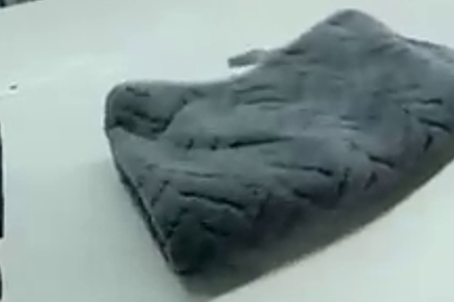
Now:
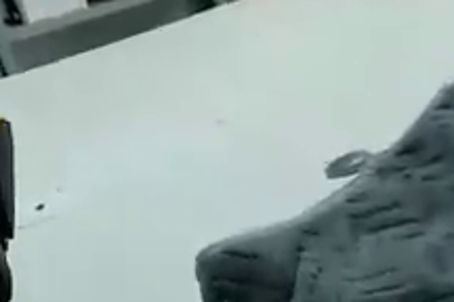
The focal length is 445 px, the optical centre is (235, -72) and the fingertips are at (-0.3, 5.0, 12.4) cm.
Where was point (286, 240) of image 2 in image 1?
[177, 94]
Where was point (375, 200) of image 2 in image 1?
[253, 81]
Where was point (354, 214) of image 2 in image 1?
[237, 90]
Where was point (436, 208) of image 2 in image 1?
[302, 92]
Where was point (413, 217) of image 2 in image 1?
[283, 97]
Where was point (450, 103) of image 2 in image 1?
[340, 22]
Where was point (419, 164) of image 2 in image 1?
[302, 62]
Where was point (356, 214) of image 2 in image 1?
[238, 90]
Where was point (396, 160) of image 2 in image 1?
[284, 57]
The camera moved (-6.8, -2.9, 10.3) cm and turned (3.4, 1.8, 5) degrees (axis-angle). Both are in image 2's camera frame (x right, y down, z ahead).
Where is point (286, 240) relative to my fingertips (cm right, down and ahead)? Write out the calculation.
Match in image 1: (177, 94)
Lens distortion: too large to triangulate
Depth by eye ~ 19.7 cm
Right of the camera ~ 2.8 cm
Down from the camera ~ 16.9 cm
Offset = (right, down, depth) - fingertips = (2.8, 16.9, 19.7) - (-0.3, 5.0, 12.4) = (3.1, 11.9, 7.3) cm
Is that point where the fingertips would close? no
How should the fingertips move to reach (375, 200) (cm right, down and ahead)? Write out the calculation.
Match in image 1: (253, 81)
Lens distortion: too large to triangulate
Depth by eye ~ 22.6 cm
Right of the camera ~ 8.6 cm
Down from the camera ~ 16.7 cm
Offset = (right, down, depth) - fingertips = (8.6, 16.7, 22.6) - (-0.3, 5.0, 12.4) = (8.9, 11.7, 10.2) cm
Is that point where the fingertips would close? no
